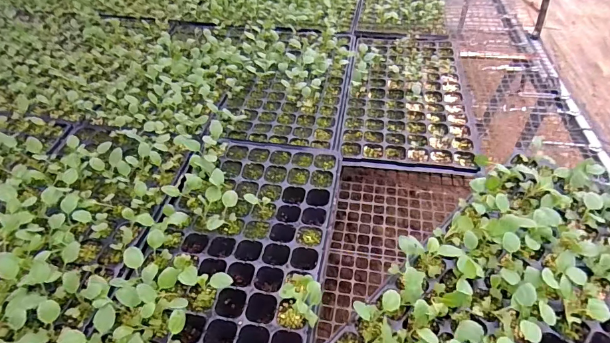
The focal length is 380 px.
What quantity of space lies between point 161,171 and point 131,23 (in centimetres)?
64.3

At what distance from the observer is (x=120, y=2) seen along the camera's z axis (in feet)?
3.888

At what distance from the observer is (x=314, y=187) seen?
2.194 ft

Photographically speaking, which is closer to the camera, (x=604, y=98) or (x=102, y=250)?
(x=102, y=250)

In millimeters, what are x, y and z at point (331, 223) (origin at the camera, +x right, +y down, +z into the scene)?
(42, 84, 610)

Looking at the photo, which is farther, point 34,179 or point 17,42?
point 17,42

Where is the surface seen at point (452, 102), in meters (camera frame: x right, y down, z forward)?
(0.324, -0.151, 0.835)

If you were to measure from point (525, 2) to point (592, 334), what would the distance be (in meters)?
2.123

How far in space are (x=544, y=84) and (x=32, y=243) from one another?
1.069 meters

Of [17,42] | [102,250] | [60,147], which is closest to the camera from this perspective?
[102,250]

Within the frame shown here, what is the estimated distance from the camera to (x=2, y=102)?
81.5 centimetres

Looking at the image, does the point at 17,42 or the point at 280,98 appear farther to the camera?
the point at 17,42

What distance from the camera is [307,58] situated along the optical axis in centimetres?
90.4

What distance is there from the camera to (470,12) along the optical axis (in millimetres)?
1206

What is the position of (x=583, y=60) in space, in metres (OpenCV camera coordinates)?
(1.222, -0.488, 1.663)

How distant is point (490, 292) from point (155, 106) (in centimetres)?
70.6

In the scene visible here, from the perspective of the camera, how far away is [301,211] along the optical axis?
63.3cm

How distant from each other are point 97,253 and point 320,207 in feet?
1.162

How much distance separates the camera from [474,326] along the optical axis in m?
0.452

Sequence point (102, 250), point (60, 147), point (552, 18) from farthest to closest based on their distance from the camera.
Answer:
point (552, 18) > point (60, 147) > point (102, 250)

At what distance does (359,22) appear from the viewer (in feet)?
3.634

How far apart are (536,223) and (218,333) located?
46.5 centimetres

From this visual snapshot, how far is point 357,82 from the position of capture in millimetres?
833
